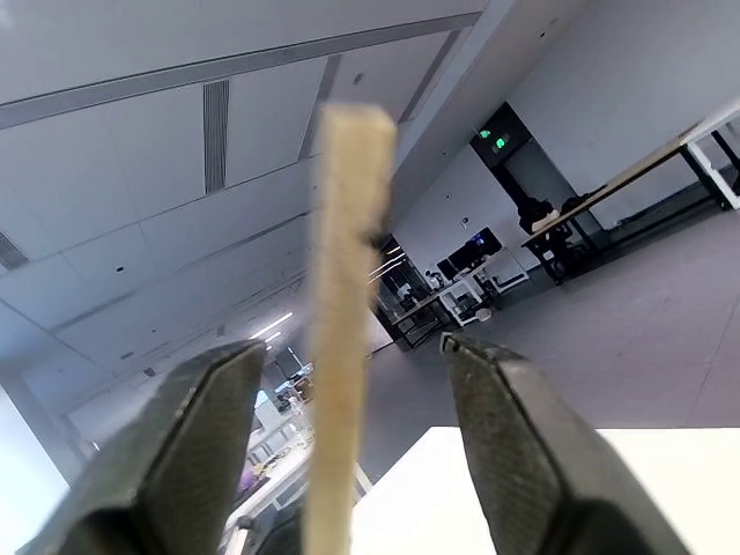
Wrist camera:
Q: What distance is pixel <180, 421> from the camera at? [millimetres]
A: 62 mm
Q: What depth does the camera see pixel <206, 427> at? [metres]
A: 0.067 m
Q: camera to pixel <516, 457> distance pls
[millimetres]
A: 63 mm
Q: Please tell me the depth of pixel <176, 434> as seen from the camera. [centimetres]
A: 6.0 cm
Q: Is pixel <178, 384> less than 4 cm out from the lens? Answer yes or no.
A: no
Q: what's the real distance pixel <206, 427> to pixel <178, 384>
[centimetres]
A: 1.0 cm
